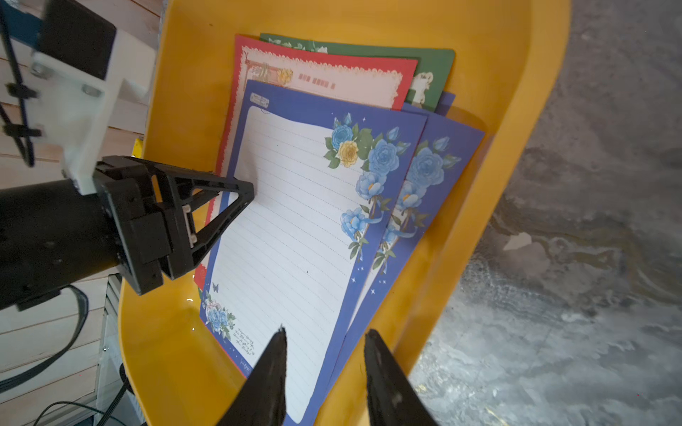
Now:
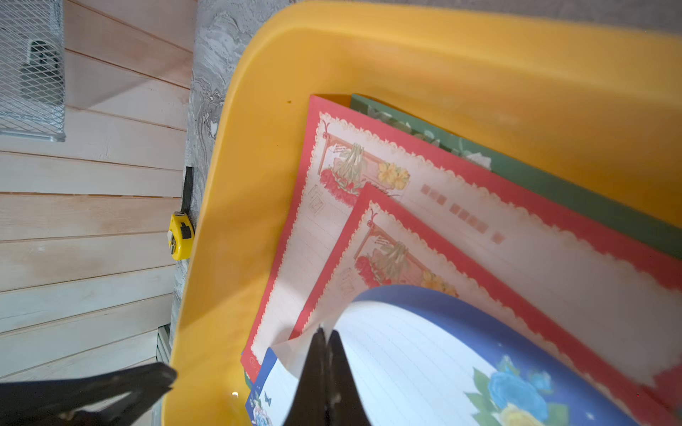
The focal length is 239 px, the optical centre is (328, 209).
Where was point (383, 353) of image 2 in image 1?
[350, 197]
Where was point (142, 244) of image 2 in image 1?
hidden
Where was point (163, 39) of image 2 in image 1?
out of view
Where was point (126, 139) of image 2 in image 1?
hidden
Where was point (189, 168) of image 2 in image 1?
hidden
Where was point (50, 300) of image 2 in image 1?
out of view
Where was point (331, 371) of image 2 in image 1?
on the gripper
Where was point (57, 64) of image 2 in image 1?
out of view
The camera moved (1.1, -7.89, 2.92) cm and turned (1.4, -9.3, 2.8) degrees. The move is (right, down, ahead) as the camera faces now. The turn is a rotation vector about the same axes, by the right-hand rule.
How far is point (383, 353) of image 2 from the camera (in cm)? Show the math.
In image 1: (350, 197)
Lens distortion: small, but non-square pixels can throw off triangulation
Depth ~ 13.1 cm
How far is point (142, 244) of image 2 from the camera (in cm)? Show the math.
In image 1: hidden, so can't triangulate
Depth ~ 43.5 cm
